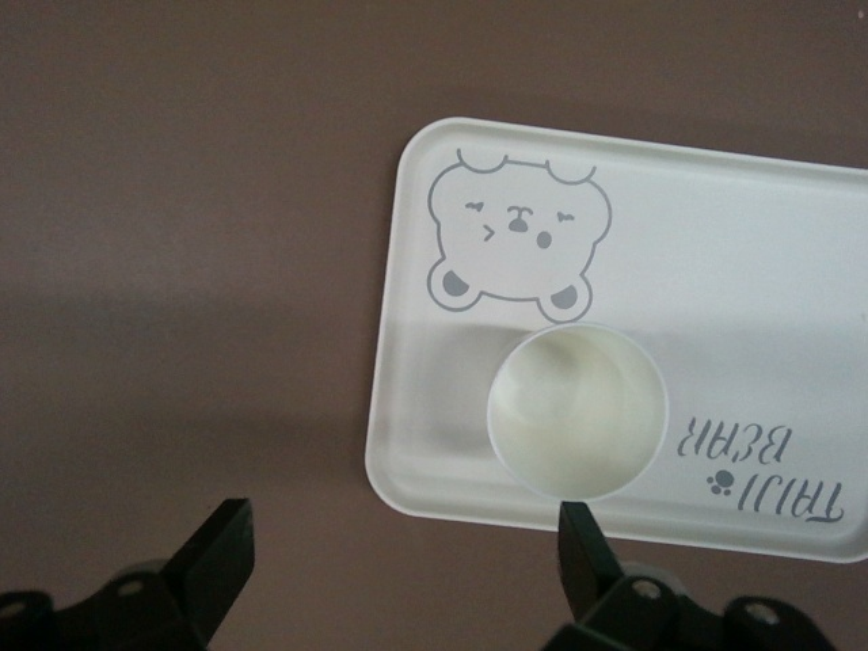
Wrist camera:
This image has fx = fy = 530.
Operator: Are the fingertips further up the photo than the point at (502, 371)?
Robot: No.
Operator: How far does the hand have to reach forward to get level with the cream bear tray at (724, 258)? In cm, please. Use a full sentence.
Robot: The remaining forward travel before the fingers are even with the cream bear tray at (724, 258) is 14.3 cm.
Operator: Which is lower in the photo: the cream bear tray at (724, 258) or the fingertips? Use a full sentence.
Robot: In the photo, the fingertips appear lower than the cream bear tray at (724, 258).
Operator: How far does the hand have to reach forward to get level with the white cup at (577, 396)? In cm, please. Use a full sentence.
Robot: The remaining forward travel before the fingers are even with the white cup at (577, 396) is 14.1 cm.
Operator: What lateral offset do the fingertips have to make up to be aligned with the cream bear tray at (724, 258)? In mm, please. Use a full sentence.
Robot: The horizontal offset in the image from the tool tip to the cream bear tray at (724, 258) is 174 mm to the right.
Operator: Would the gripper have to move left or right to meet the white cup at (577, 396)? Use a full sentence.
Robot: The lateral correction needed for the white cup at (577, 396) is to the right.
